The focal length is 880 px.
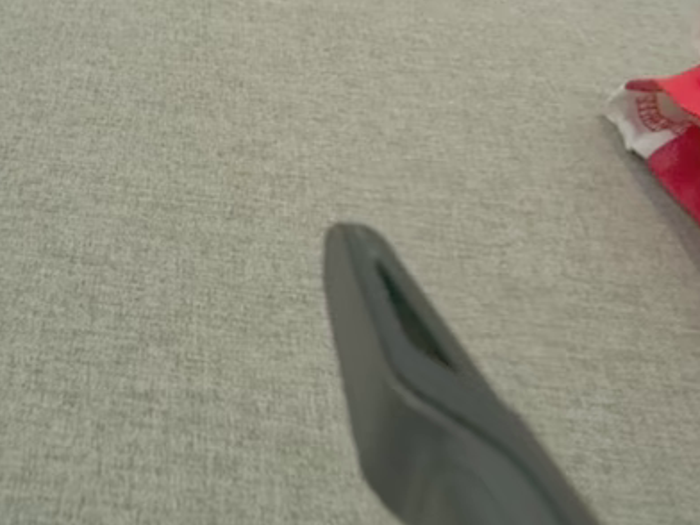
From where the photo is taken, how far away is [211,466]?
0.179 meters

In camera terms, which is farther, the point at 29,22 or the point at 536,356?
the point at 29,22

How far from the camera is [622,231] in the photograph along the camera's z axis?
0.264m

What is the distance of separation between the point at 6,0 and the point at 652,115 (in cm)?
21.0

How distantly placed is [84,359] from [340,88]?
136 mm

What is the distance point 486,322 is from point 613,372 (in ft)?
0.096

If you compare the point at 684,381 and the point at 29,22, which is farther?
the point at 29,22

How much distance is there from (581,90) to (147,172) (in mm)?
158

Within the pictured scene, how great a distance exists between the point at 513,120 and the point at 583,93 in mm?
36

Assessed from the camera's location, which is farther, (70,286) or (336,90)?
(336,90)

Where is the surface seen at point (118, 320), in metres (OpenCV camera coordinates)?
(-0.052, 0.014, 0.196)

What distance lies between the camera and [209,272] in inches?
8.41

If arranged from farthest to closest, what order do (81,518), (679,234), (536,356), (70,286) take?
1. (679,234)
2. (536,356)
3. (70,286)
4. (81,518)

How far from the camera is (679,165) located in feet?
0.918

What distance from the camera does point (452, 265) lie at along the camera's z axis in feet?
0.779

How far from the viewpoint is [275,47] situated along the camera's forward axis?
294 millimetres

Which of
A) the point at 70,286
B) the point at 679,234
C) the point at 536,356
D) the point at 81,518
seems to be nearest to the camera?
the point at 81,518

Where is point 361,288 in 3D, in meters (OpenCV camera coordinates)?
(0.001, 0.003, 0.097)

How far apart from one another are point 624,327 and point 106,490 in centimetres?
13.3

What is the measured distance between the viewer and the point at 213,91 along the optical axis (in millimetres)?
266

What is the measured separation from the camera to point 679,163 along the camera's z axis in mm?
280

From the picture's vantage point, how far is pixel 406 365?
88 mm

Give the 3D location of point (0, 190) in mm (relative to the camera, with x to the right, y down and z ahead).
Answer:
(-89, -18, 214)
